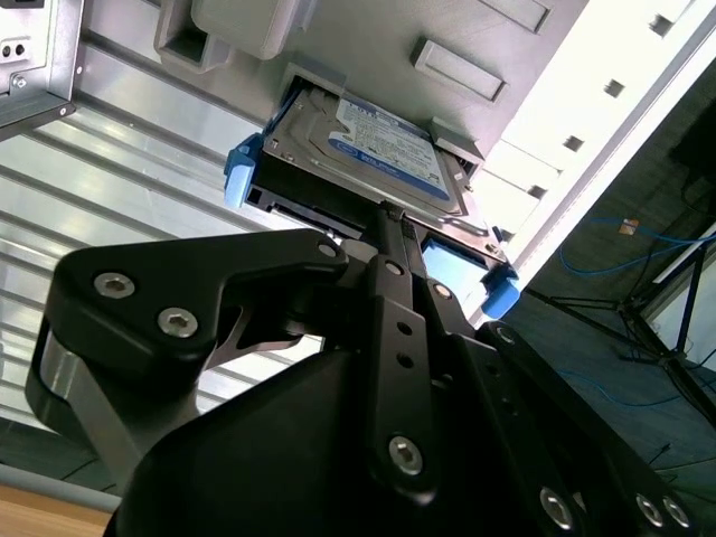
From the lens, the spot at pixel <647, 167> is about 114 cm away.
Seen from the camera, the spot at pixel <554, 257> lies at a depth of 129 cm.
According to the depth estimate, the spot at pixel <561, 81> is 28 cm from the camera.
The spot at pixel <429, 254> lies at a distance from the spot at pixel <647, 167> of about 124 cm.
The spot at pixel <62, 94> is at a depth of 28 cm.
